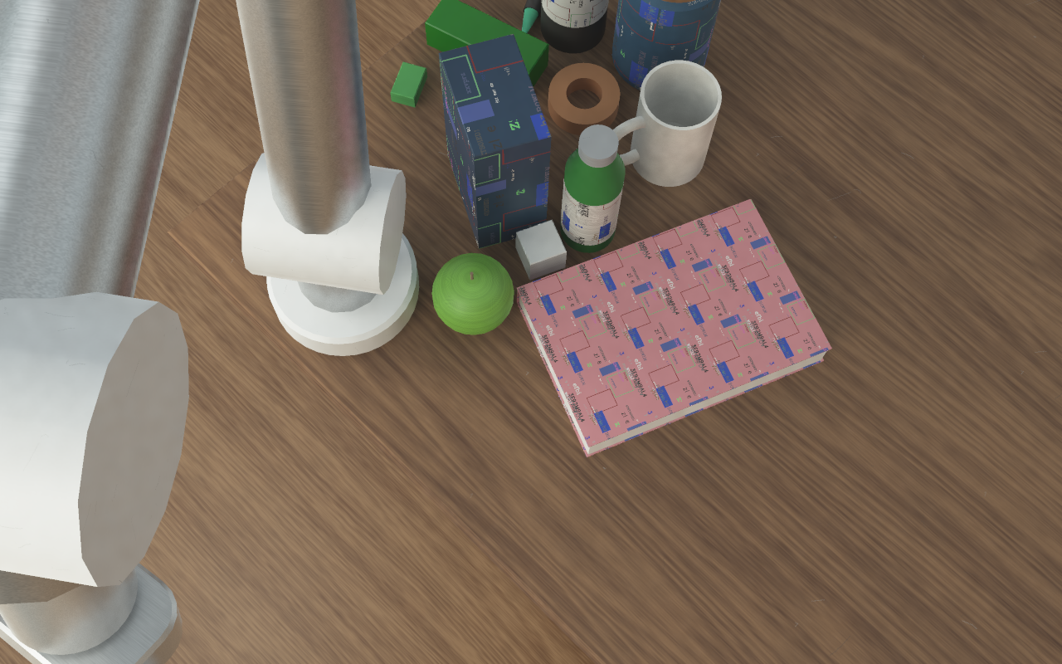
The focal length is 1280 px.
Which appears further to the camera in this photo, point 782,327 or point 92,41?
point 782,327

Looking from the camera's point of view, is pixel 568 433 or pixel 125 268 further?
pixel 568 433

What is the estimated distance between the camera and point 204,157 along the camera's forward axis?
218.4 centimetres

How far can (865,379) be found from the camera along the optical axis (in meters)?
1.056

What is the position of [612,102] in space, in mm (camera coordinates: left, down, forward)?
(-72, -202, 1128)

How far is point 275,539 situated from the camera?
76.53 inches

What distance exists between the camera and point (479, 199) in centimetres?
101.1

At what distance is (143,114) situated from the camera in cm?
43.6

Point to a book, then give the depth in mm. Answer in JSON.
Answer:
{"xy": [670, 326], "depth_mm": 1039}

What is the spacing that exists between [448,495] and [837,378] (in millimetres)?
334

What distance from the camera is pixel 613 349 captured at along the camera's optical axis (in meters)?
1.031

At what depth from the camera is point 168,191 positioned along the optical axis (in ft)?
7.084

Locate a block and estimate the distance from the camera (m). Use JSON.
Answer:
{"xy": [409, 85], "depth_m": 1.135}

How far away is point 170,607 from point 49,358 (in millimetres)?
197

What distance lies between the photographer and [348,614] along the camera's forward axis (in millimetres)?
1904

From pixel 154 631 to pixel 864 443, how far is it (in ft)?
2.160

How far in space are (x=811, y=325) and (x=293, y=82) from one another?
1.561 feet

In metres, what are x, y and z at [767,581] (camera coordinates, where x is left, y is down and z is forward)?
(-0.184, 0.194, 0.993)

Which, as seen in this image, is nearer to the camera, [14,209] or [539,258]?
[14,209]
